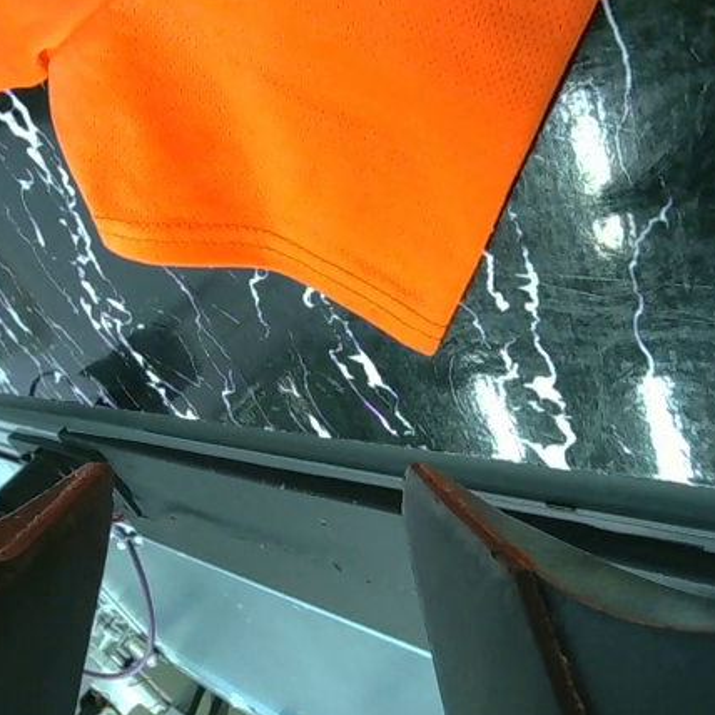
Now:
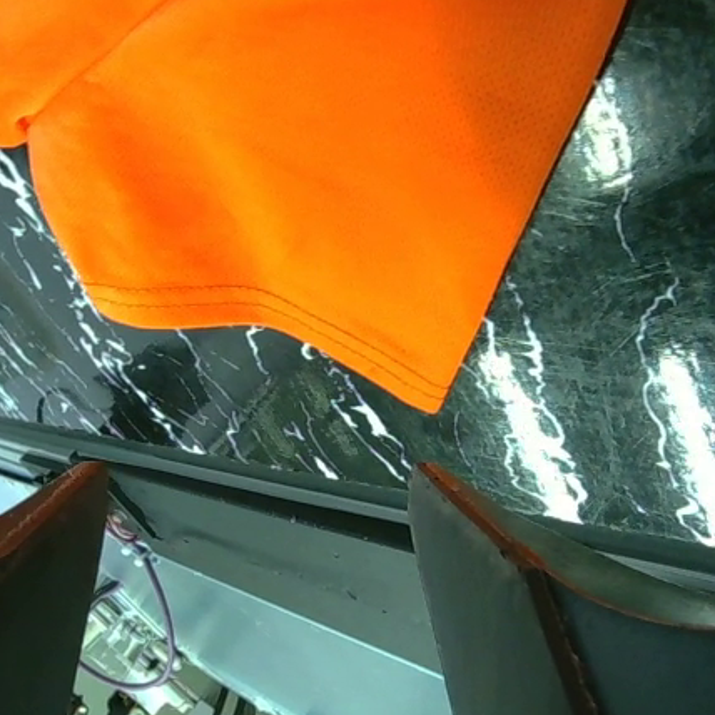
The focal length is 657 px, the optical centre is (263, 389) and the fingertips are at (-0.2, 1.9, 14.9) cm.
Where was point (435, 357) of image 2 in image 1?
[435, 295]
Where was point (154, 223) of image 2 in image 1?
[168, 157]
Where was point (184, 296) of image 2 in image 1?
[193, 233]
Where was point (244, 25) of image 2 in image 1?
out of view
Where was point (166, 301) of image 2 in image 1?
[175, 237]
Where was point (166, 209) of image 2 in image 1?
[180, 143]
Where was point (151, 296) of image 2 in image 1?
[160, 231]
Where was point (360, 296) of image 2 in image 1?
[364, 233]
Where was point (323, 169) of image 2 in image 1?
[336, 100]
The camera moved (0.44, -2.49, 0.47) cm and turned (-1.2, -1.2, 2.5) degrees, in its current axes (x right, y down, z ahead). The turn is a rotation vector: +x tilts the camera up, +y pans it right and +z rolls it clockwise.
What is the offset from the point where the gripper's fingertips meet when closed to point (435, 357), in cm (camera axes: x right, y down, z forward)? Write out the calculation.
In image 1: (435, 295)
Lens distortion: small
Without the rotation = (435, 295) rotated by (1.2, 1.2, -2.5) degrees = (446, 273)
Parallax in y = 273 - 357 = -84 px
Pixels from centre = 273 - 389 = -116 px
Depth = (focal length * move down - pixels from centre * move ahead) / parallax = (657 * (-2.49) - (-116) * 0.47) / (-84) = (-1635.93 - (-54.52)) / (-84) = -1581.41 / (-84) = 18.8 cm
Right of the camera = (x - centre x) * depth / focal length = (435 - 263) * 18.8 / 657 = 4.9 cm
Down from the camera = (y - centre y) * depth / focal length = (357 - 389) * 18.8 / 657 = -0.9 cm
From the fingertips = (right, down, depth) - fingertips = (4.9, -0.9, 18.8) - (-0.2, 1.9, 14.9) = (5.1, -2.8, 3.9) cm
Would the fingertips close on that exact spot? no
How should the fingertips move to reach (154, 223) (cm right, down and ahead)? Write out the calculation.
In image 1: (168, 157)
Lens distortion: small
Without the rotation = (168, 157) rotated by (1.2, 1.2, -2.5) degrees = (171, 146)
Parallax in y = 146 - 223 = -77 px
Pixels from centre = 146 - 389 = -243 px
Depth = (focal length * move down - pixels from centre * move ahead) / parallax = (657 * (-2.49) - (-243) * 0.47) / (-77) = (-1635.93 - (-114.21)) / (-77) = -1521.72 / (-77) = 19.8 cm
Right of the camera = (x - centre x) * depth / focal length = (154 - 263) * 19.8 / 657 = -3.3 cm
Down from the camera = (y - centre y) * depth / focal length = (223 - 389) * 19.8 / 657 = -5.0 cm
From the fingertips = (right, down, depth) - fingertips = (-3.3, -5.0, 19.8) - (-0.2, 1.9, 14.9) = (-3.1, -6.9, 4.9) cm
Would the fingertips close on that exact spot? no
